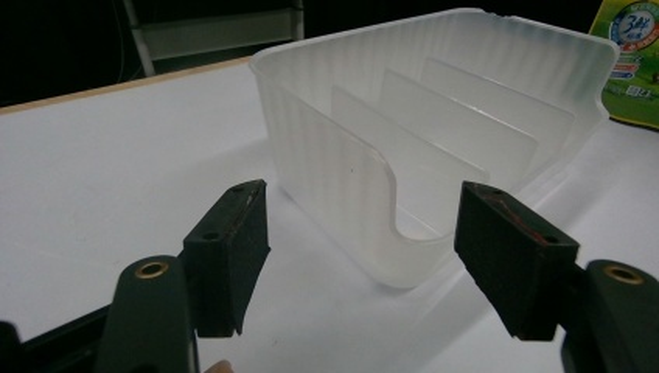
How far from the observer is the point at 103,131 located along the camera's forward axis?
0.292 meters

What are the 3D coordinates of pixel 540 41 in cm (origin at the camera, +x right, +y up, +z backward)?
(16.8, 11.4, -26.4)

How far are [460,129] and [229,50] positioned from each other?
1.699 meters

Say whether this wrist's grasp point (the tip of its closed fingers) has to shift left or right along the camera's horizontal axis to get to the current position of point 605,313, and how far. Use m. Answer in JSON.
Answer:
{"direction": "right", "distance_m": 0.036}

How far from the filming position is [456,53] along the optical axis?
1.002 feet

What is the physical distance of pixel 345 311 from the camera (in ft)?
0.579

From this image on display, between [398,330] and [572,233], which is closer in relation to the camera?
[398,330]

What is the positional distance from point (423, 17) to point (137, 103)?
0.277 m

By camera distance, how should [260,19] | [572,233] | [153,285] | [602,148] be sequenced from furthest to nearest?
[260,19] > [602,148] > [572,233] > [153,285]

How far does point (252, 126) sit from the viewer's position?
30.7 cm

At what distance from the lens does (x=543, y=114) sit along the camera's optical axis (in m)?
0.228

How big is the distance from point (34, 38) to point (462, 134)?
5.015 feet

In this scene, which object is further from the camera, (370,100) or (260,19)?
(260,19)

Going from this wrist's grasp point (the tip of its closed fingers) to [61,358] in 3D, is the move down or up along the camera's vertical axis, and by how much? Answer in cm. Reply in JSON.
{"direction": "down", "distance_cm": 2.4}

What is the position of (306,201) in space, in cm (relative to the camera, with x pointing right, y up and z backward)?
(-1.3, -1.0, -21.4)

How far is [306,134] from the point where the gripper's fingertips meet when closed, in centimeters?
7.0

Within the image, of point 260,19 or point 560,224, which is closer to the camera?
point 560,224

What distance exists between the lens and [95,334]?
0.061m

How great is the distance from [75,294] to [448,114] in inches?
9.72

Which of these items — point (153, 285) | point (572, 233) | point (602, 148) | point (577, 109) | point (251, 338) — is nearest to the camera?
point (153, 285)

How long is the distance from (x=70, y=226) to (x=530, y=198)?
0.317 metres

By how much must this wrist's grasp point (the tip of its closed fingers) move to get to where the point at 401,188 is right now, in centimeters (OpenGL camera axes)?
(3.8, 0.5, -10.9)

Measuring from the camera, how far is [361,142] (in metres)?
0.137

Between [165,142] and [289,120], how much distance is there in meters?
0.156

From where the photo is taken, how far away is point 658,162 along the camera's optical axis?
0.295 metres

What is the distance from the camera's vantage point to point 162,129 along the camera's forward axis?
0.297 meters

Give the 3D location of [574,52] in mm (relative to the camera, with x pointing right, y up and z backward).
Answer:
(185, 101, -250)
